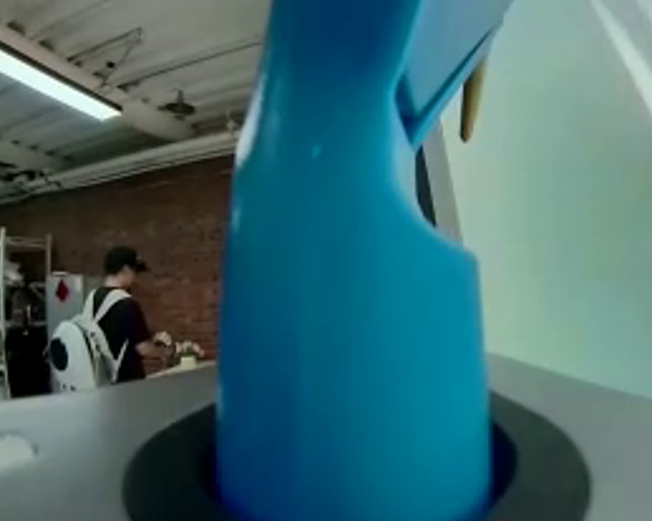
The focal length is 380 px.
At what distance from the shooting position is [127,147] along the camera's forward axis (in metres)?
3.416

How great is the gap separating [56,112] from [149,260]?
5.022ft

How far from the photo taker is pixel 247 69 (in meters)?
2.499

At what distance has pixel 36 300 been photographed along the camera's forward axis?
369.6cm

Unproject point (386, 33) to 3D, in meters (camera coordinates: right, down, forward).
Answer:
(0.009, -0.036, 0.053)

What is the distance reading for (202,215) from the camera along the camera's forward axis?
10.922 ft

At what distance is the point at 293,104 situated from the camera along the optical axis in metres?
0.057

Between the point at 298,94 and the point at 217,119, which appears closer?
the point at 298,94

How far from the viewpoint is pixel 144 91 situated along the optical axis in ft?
8.694

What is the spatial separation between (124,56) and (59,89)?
0.555m

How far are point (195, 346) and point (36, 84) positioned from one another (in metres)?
2.318

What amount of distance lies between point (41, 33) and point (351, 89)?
2723 millimetres

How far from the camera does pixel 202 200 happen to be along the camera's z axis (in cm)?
333.3

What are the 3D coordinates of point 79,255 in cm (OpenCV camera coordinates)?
(-250.6, 6.3, 369.0)

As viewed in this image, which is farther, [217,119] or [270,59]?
[217,119]

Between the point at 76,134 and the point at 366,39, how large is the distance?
13.828 ft

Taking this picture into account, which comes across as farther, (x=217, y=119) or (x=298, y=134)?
(x=217, y=119)

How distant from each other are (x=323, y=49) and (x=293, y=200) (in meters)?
0.025

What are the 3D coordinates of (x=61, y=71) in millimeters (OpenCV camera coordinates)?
(-1768, -1097, 2049)

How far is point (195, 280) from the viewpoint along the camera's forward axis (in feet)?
10.929

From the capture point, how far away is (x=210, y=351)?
3287 millimetres
